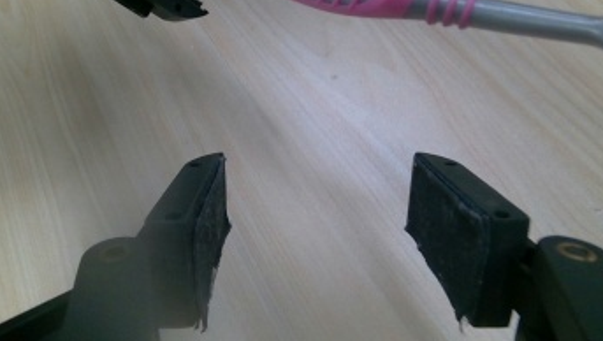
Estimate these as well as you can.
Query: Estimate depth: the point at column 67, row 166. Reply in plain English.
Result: About 22.3 centimetres from the camera.
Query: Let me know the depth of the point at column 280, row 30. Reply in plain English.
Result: Estimated at 22.2 centimetres.
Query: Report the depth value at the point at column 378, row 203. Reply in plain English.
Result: It's roughly 17.9 centimetres from the lens.
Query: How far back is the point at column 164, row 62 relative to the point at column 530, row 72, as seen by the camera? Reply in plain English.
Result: I'd say 5.2 centimetres.
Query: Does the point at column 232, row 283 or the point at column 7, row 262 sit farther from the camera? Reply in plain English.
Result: Farther: the point at column 7, row 262
